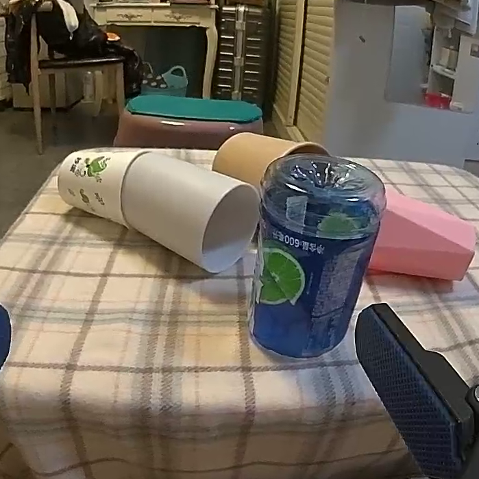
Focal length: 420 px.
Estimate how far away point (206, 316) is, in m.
0.273
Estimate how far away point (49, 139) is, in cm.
216.4
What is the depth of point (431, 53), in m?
1.348
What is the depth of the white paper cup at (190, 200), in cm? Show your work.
Real span ≈ 6.6 cm
Opposite edges: (171, 249), (203, 168)
Span in pixels = √((203 − 171)² + (249 − 168)²) = 87 px
Depth = focal length × real span / span in pixels = 420 × 6.6 / 87 = 31.9 cm
